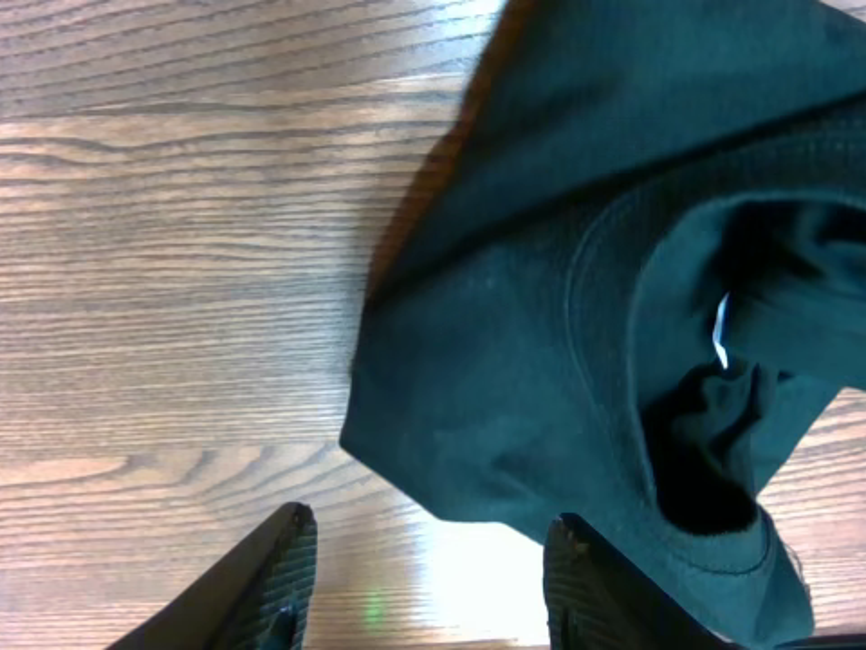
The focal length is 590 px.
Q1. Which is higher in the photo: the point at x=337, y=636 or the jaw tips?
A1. The jaw tips.

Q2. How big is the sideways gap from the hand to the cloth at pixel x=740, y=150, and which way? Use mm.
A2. Right: 100 millimeters.

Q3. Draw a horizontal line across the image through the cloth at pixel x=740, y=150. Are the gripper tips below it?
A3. Yes.

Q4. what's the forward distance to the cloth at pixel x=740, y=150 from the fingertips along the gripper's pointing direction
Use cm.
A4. 12.5 centimeters.

